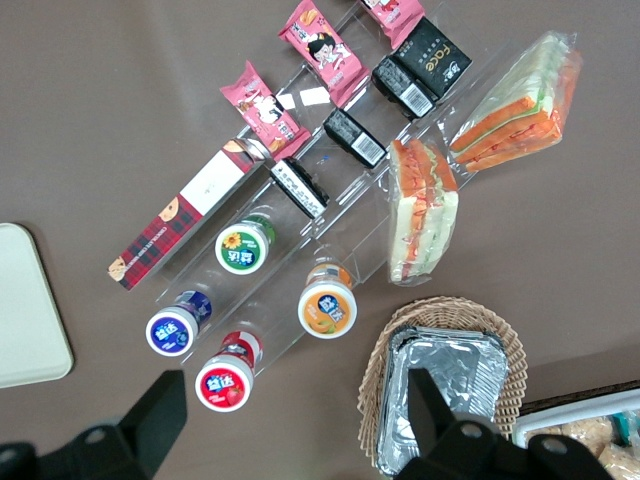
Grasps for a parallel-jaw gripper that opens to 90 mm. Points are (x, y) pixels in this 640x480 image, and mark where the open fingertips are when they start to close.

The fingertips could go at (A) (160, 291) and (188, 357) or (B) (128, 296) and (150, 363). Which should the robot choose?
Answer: A

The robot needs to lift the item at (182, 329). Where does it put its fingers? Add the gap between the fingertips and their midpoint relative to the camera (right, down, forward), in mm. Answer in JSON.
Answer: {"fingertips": [[156, 302], [202, 344]], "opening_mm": 76, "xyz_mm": [-176, 102, 467]}

